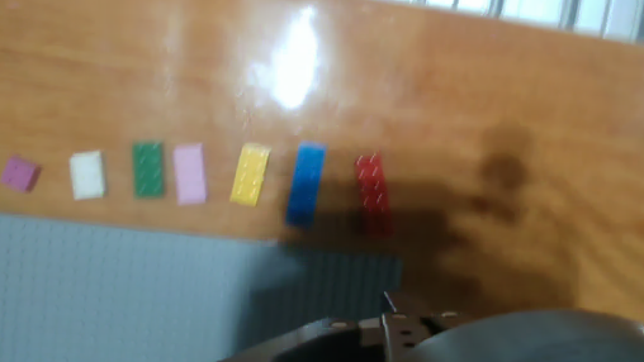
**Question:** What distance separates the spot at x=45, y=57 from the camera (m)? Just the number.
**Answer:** 0.332

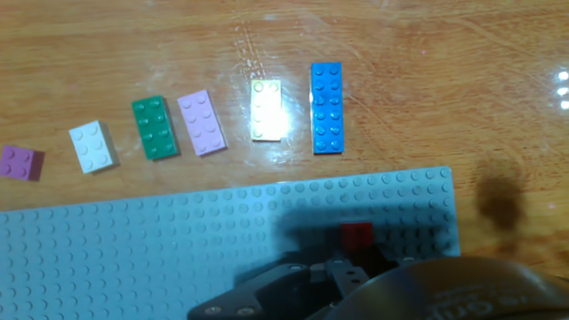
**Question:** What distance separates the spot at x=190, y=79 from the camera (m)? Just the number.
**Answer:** 0.223

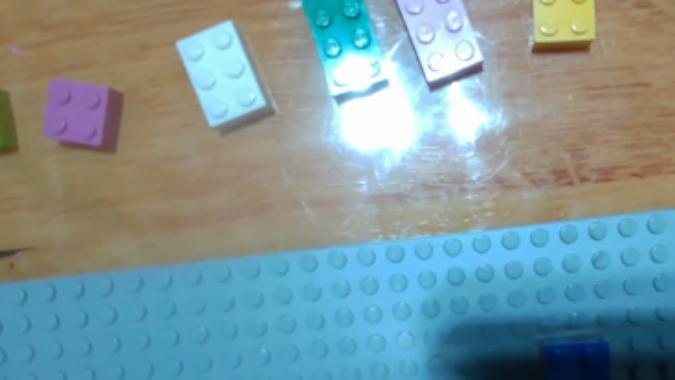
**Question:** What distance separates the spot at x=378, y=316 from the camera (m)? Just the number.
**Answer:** 0.226

